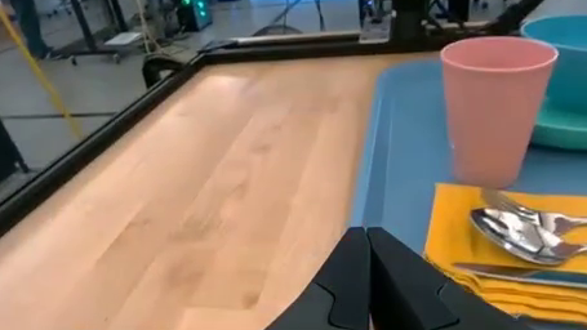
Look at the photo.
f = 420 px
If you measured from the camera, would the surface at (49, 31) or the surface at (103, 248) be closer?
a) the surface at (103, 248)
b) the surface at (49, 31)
a
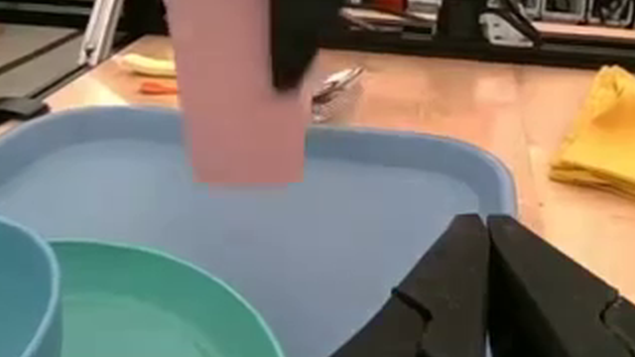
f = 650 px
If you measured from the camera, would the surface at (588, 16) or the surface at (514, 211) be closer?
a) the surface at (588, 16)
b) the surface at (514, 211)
b
